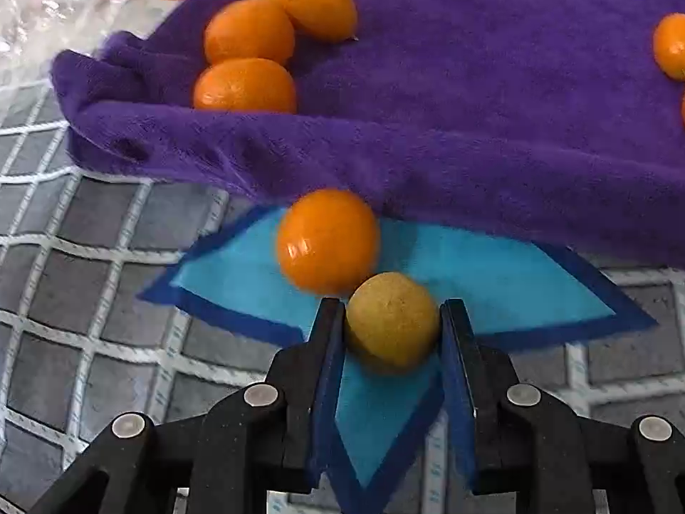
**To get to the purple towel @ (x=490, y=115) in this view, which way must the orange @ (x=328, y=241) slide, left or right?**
right

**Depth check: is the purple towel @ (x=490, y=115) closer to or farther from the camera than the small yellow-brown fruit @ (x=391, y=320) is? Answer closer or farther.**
farther

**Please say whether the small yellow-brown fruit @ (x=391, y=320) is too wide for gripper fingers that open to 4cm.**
No.

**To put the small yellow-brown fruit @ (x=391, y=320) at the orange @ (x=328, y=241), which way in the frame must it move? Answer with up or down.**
up

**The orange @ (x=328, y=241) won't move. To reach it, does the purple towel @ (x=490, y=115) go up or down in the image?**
down

